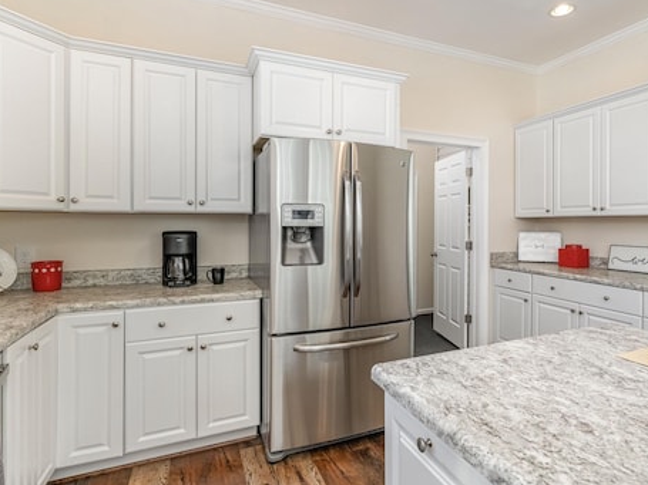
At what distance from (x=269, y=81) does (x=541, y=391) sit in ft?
7.18

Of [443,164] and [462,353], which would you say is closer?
[462,353]

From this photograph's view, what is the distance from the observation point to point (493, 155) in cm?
356

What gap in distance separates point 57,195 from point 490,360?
2390 millimetres

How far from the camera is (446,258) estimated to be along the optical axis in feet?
13.6

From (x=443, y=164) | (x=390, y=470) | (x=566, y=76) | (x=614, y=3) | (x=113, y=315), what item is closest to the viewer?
(x=390, y=470)

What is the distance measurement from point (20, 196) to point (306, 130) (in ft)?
5.17

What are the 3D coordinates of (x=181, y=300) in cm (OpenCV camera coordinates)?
(-76, 31, 218)

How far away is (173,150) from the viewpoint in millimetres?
2459

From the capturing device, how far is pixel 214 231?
9.18 ft

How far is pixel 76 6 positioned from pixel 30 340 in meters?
2.09

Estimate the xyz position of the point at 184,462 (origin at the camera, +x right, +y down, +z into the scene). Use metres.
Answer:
(-0.75, 1.21, 2.24)

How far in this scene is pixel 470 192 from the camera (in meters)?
3.63

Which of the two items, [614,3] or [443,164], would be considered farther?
[443,164]

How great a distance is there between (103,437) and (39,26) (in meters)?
2.18

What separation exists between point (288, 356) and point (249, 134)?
4.77 feet

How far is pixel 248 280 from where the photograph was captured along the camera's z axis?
2.74m

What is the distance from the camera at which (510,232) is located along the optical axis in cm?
362

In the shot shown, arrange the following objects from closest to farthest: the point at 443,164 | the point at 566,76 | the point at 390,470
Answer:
the point at 390,470 → the point at 566,76 → the point at 443,164

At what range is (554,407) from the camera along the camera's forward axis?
80cm

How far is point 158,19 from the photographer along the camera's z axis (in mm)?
2660

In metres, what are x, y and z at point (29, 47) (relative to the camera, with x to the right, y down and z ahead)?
(-1.53, -1.03, 2.11)

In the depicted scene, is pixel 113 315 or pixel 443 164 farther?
pixel 443 164
